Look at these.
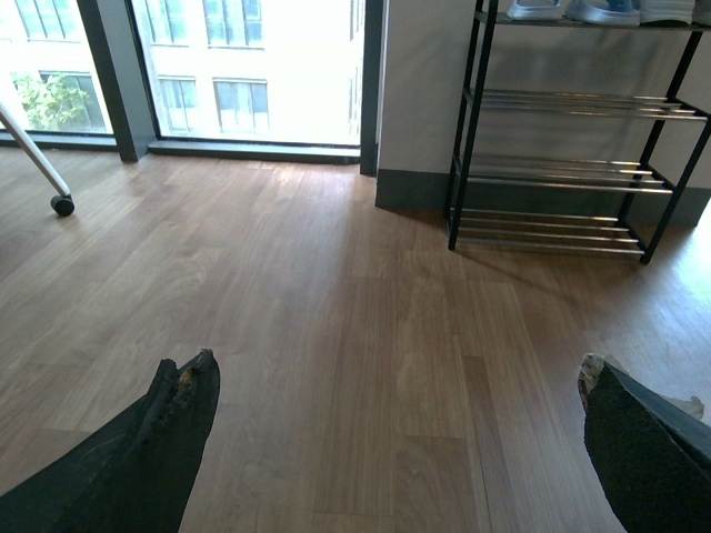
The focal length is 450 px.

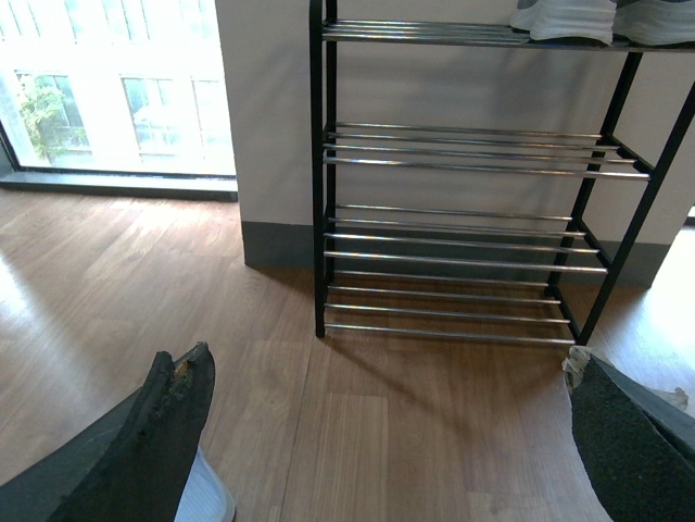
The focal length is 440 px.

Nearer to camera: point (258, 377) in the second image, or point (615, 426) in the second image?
Going with point (615, 426) in the second image.
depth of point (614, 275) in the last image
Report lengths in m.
I'd estimate 0.691 metres.
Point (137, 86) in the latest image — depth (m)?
Around 1.286 metres.
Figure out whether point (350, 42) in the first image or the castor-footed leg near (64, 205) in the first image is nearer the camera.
The castor-footed leg near (64, 205) in the first image.
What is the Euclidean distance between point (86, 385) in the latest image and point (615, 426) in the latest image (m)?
My estimate is 0.837 metres.
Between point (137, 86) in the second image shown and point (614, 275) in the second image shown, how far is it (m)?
The distance is about 1.332 metres.
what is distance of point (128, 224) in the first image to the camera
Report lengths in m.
About 1.183 metres.
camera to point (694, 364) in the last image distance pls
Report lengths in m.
Maybe 0.776 metres.
